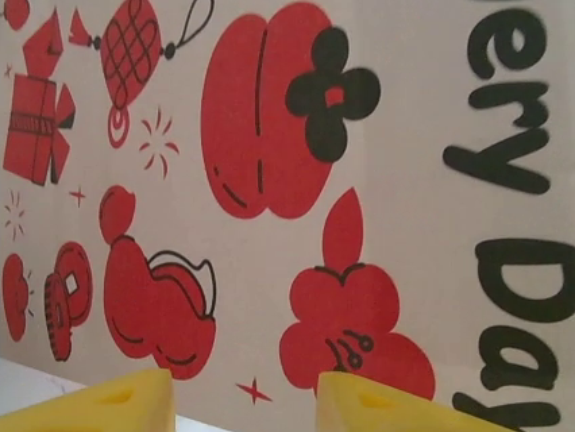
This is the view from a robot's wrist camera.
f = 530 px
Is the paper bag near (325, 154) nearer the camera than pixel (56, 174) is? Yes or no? yes
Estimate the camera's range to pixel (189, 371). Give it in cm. 16.0 centimeters
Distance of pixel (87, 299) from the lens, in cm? 19.9 centimeters
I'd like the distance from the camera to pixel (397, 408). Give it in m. 0.077 meters
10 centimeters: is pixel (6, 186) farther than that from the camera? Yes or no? yes
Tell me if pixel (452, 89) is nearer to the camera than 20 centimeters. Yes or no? yes
